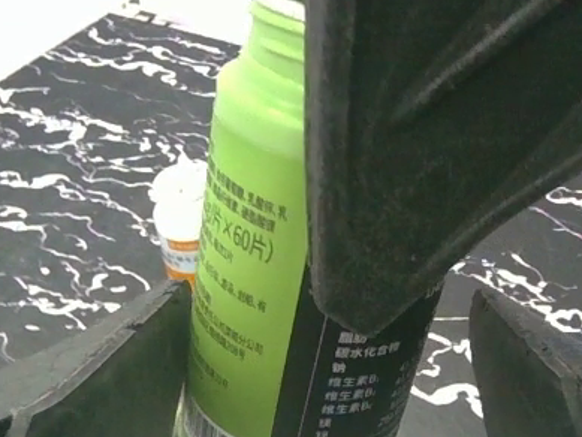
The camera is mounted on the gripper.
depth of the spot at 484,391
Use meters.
0.131 meters

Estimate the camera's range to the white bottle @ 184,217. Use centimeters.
46.2 centimeters

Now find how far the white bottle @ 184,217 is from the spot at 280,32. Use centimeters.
36.9 centimeters

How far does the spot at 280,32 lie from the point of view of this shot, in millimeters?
102 millimeters

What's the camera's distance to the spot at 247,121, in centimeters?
10.4 centimeters

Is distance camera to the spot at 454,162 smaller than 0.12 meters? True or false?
True

